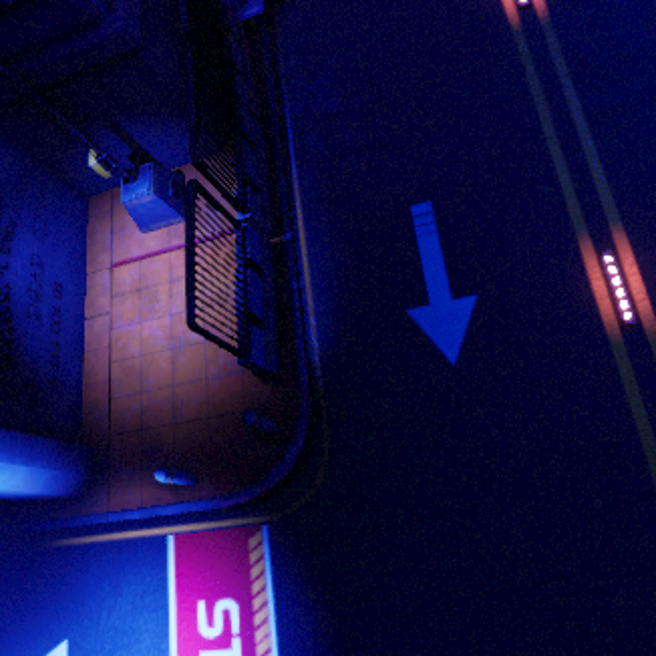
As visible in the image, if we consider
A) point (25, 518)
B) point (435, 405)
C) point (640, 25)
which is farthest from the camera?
point (25, 518)

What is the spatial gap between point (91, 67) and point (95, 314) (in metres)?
5.00

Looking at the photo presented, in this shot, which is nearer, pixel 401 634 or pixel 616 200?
pixel 401 634

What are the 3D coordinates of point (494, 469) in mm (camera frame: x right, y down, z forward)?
(2350, 2028, 9889)

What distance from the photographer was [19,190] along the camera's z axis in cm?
1157

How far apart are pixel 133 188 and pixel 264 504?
6.35m

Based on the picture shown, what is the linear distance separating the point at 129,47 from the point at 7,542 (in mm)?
9409

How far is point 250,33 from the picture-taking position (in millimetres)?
13642

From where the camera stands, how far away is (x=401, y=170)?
11.8m

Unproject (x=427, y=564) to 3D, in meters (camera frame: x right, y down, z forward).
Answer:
(1.37, 3.38, 9.79)

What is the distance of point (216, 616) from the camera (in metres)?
10.5

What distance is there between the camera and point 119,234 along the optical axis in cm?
1316

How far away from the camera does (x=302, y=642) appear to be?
10.0 meters

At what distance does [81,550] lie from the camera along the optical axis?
37.9 ft

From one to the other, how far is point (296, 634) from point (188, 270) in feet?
18.8

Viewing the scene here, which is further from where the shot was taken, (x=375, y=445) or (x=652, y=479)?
(x=375, y=445)

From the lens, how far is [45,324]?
38.1 feet

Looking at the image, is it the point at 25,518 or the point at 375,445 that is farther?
the point at 25,518

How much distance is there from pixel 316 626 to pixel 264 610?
87 cm

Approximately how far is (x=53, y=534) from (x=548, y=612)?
845 cm

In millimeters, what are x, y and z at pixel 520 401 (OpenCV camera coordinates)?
(2784, 1048, 10044)

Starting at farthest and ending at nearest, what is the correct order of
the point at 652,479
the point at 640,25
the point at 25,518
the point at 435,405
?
the point at 25,518 → the point at 640,25 → the point at 435,405 → the point at 652,479

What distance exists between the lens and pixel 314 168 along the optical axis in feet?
40.5
